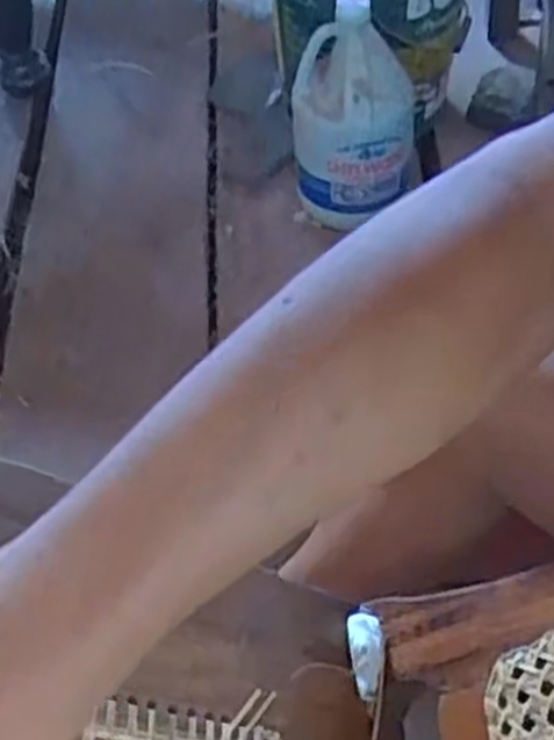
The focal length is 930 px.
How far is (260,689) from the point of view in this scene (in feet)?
1.738

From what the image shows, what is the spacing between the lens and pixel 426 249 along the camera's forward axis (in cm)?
28.7

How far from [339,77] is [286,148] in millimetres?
246

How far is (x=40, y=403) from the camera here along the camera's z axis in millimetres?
1103

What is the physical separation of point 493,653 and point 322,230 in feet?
2.508

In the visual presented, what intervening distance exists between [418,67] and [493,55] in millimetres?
201

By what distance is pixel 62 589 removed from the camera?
0.267 m

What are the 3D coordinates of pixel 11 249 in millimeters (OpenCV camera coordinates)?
(-366, -167, 1298)

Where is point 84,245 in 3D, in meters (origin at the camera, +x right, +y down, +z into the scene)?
(-0.262, -0.170, 1.278)

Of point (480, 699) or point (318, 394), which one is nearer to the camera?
point (318, 394)

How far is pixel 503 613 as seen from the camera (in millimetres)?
547

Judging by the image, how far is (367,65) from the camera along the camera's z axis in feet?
3.534

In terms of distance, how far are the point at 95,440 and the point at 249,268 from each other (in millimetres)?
279

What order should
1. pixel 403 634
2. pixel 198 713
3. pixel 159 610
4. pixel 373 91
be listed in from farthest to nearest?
pixel 373 91
pixel 403 634
pixel 198 713
pixel 159 610

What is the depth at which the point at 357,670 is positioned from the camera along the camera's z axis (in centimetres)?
57.6

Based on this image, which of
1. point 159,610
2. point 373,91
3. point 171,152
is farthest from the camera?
point 171,152

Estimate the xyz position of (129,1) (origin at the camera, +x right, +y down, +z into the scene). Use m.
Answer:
(-0.262, -0.658, 1.674)

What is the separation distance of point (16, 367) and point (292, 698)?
0.675 metres

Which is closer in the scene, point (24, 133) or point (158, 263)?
point (158, 263)

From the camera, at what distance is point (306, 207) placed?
4.051 feet

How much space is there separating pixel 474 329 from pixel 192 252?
3.257ft

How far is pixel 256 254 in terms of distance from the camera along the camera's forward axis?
1.169 m

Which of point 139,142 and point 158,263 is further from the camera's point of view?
point 139,142
